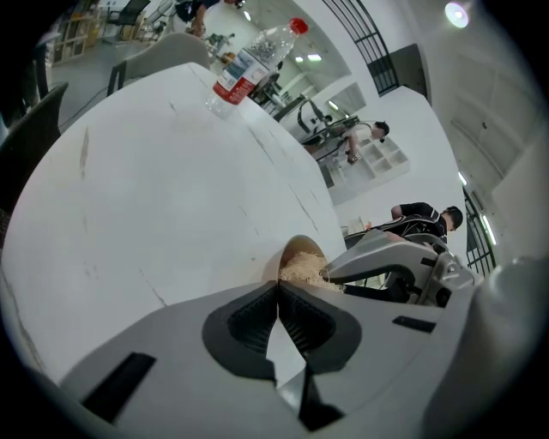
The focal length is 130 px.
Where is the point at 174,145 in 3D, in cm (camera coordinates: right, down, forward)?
(-12.2, -8.8, 12.0)

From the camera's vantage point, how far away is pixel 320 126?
225.3 centimetres

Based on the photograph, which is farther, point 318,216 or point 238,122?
point 318,216

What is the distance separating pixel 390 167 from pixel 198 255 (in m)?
2.701

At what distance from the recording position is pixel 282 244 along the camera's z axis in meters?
0.199

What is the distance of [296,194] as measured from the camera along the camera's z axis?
309 mm

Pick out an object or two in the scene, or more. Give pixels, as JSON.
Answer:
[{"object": "water bottle", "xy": [254, 58]}, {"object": "bowl", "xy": [301, 251]}, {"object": "scrubber", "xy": [303, 270]}]

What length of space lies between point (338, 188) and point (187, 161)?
2.248 metres

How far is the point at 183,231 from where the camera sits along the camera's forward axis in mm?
103

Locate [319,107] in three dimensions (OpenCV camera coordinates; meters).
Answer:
(1.073, -2.733, 2.545)

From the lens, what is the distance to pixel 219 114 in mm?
197

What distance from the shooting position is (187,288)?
8.8cm

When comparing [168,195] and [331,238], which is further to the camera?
[331,238]

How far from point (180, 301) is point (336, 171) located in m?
2.380

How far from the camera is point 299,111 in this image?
2076 millimetres

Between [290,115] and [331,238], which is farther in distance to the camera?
[290,115]

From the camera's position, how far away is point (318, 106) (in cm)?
253.7

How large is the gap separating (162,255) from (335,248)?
40.9 cm
